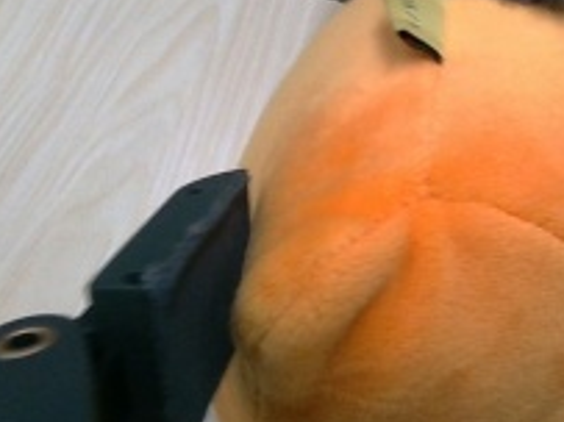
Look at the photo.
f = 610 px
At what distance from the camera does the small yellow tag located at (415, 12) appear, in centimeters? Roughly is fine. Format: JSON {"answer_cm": 9}
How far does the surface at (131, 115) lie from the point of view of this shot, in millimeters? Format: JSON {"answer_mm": 264}
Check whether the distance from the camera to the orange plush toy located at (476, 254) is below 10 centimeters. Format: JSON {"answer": true}
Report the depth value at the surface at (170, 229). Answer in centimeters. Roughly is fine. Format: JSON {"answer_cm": 8}
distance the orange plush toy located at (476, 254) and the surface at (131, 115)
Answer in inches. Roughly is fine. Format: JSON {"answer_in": 8}
